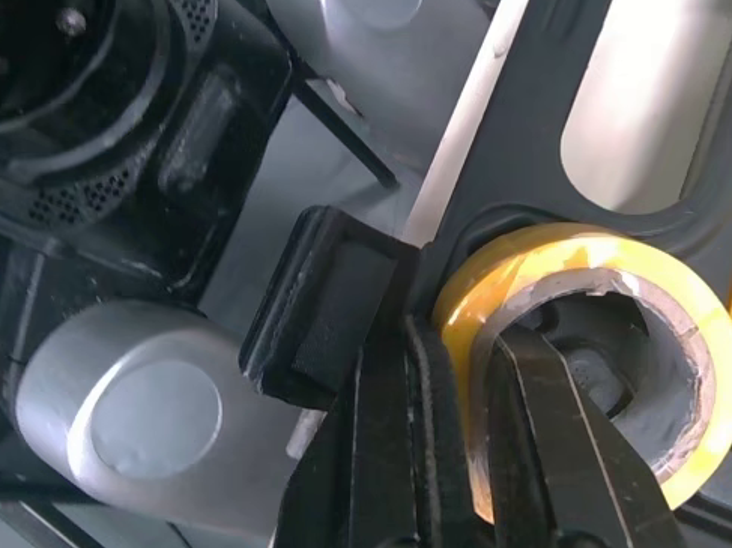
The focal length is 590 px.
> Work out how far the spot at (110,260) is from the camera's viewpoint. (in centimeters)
Roughly 27.0 cm.
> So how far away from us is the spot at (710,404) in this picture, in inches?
Around 3.4 in.
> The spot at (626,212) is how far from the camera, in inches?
4.7 in.
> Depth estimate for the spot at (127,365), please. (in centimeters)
I'd say 25.8 cm.
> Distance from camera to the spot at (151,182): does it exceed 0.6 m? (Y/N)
N.
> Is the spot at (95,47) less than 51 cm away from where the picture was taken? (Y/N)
Y.
